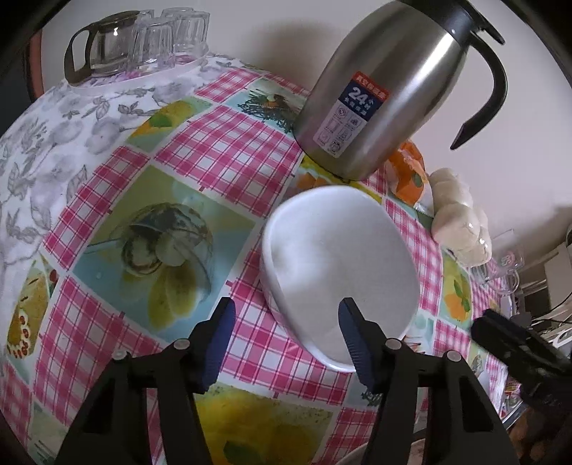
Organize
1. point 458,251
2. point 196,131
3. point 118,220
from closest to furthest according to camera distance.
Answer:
1. point 118,220
2. point 196,131
3. point 458,251

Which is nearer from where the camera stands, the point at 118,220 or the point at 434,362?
the point at 434,362

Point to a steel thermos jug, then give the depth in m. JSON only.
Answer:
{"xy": [385, 93], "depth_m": 0.144}

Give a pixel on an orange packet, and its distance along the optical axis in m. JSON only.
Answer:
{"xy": [410, 167], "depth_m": 0.245}

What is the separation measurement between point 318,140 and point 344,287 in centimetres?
15.6

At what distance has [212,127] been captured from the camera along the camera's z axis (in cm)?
20.3

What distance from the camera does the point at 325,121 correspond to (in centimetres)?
19.6

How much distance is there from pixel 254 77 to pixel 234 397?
1.329 feet

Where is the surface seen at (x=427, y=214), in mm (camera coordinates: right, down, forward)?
(207, -46, 268)

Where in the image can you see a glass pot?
[103, 46]

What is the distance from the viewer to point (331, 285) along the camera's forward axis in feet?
0.584

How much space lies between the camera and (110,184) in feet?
0.462

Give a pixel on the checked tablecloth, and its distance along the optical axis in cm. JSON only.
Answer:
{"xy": [229, 157], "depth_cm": 19.4}

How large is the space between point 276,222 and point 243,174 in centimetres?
10.2

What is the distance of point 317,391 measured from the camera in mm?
143

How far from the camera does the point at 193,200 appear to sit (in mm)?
166

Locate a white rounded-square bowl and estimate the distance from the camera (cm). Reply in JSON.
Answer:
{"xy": [340, 250], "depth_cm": 17.6}

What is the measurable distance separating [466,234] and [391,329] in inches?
8.86

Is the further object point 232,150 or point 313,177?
point 313,177

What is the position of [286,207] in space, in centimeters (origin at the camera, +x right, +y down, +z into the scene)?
(0.1, -2.1, 11.9)

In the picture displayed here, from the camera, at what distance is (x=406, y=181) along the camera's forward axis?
243mm

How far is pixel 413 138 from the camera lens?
1.102 feet
